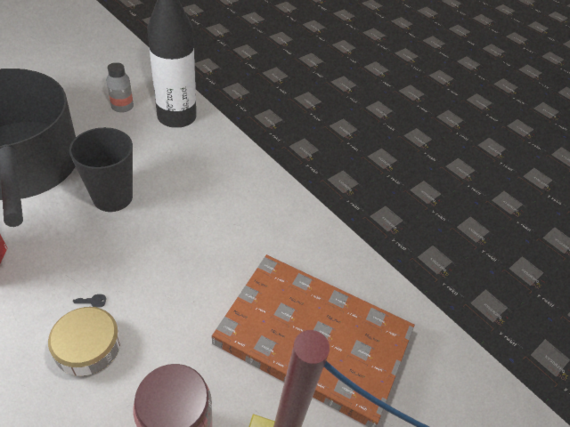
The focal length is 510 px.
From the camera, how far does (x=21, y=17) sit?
1.18 metres

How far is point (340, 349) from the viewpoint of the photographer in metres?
0.69

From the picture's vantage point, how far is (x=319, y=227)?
85.8cm

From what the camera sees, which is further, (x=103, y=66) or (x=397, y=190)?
(x=397, y=190)

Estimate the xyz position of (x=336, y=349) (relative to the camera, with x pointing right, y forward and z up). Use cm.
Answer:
(6.9, 68.9, -18.2)

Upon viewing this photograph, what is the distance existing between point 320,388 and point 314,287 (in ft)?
0.49

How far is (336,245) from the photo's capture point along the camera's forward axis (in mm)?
836

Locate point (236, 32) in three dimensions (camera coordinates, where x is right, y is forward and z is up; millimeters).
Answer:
(-236, 2497, 881)

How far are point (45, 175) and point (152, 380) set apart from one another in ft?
1.48

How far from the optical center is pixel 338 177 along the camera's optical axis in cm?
191.6

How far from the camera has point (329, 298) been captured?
73.9 centimetres

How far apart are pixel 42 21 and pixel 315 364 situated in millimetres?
1125

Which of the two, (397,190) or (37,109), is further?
(397,190)

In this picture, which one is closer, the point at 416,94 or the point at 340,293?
the point at 340,293

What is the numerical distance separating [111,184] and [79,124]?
252 mm

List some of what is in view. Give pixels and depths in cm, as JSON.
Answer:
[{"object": "can", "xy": [85, 341], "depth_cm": 65.2}, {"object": "cup", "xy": [105, 180], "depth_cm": 76.5}, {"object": "bottle", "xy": [119, 88], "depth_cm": 95.5}, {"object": "key", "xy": [92, 301], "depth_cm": 72.4}]

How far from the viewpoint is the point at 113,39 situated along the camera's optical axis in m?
1.15

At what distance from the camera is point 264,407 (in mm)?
654
